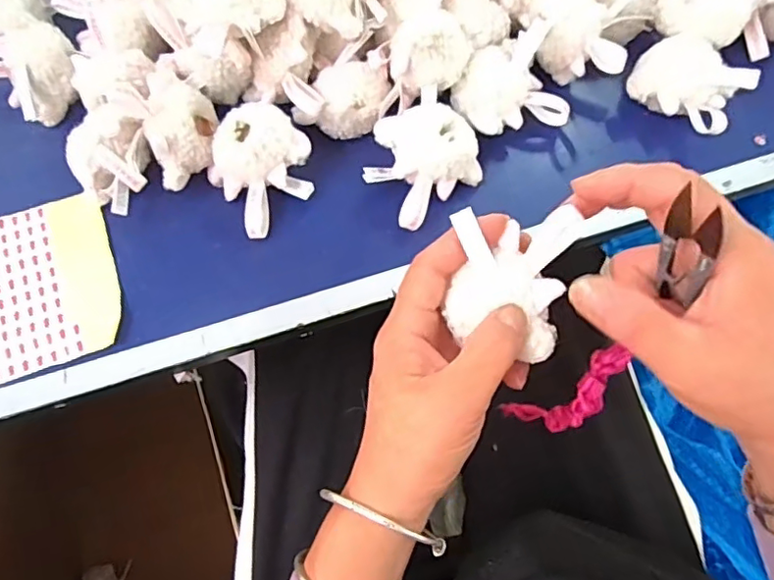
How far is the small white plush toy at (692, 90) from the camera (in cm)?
41.1
